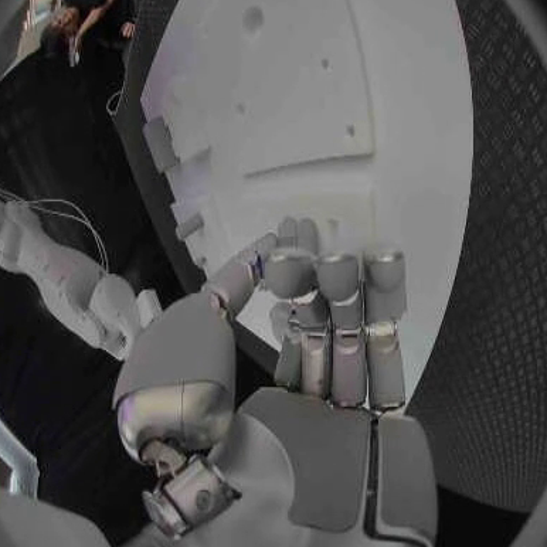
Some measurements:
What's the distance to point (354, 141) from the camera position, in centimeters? It's 8.3 cm away.
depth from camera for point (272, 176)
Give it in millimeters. About 138 mm from the camera.
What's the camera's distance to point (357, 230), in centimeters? Point (357, 230) sits about 10.5 cm away.
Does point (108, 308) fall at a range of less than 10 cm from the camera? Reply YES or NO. NO
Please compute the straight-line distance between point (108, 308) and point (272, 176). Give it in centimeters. 30.0 cm or so.
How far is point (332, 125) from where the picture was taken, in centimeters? It's roughly 8.6 cm from the lens.
